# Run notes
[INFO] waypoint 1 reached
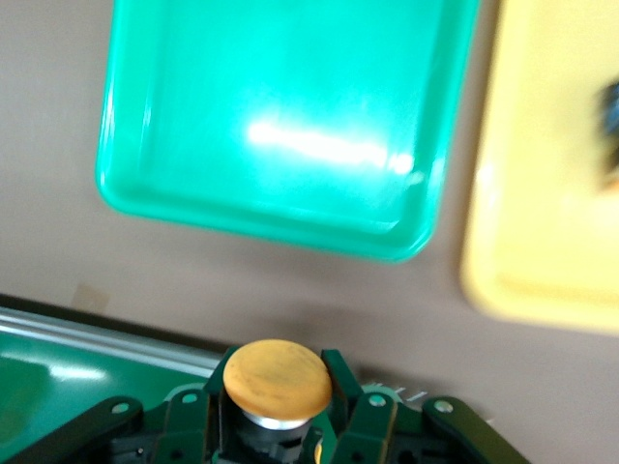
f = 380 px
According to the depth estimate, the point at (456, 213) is twenty-eight centimetres from the camera.
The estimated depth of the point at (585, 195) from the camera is twenty-eight centimetres.
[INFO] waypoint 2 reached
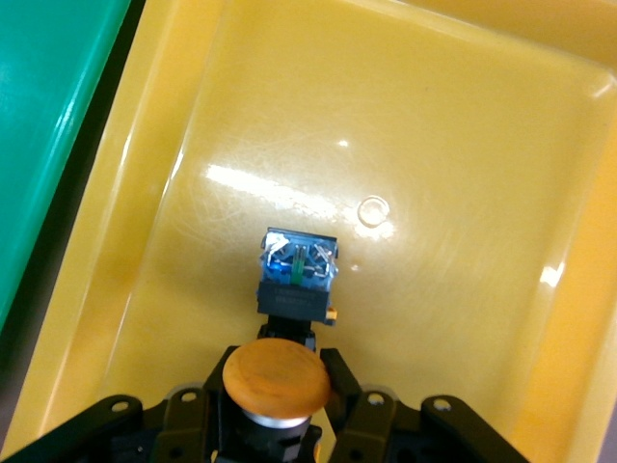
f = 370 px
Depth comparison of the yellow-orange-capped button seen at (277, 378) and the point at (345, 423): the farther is the yellow-orange-capped button seen at (277, 378).
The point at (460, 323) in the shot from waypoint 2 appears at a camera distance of twenty centimetres.
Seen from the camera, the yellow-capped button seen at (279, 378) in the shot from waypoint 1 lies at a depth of thirteen centimetres.
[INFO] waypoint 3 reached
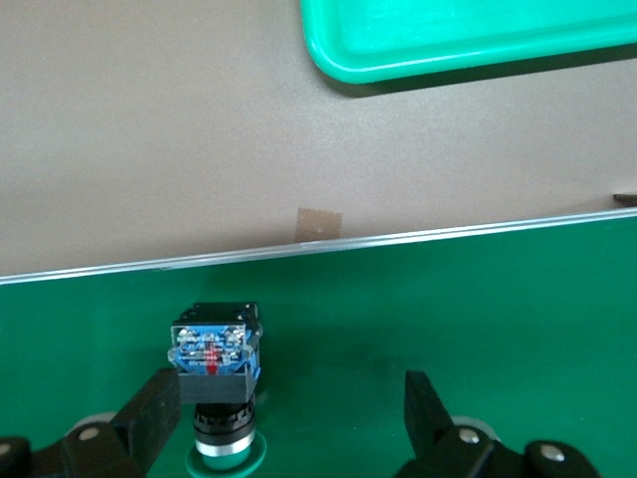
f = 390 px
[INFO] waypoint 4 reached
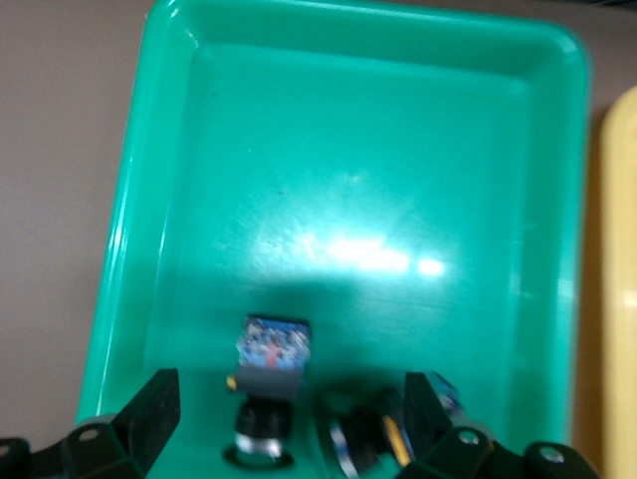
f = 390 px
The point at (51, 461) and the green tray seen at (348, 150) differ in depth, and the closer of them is the point at (51, 461).
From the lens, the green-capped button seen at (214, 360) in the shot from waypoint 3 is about seventeen centimetres away.
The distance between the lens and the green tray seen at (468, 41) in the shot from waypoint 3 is twenty-three centimetres.
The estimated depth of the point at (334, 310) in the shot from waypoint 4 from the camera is twenty-three centimetres.
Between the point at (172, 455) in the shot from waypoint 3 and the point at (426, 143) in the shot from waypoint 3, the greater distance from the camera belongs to the point at (426, 143) in the shot from waypoint 3.
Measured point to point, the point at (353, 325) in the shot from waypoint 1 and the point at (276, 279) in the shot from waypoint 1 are seven centimetres apart.
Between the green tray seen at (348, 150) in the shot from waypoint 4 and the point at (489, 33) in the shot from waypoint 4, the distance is ten centimetres.
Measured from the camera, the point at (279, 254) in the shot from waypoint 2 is seventeen centimetres away.
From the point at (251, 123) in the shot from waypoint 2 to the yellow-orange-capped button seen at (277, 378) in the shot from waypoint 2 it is thirteen centimetres.
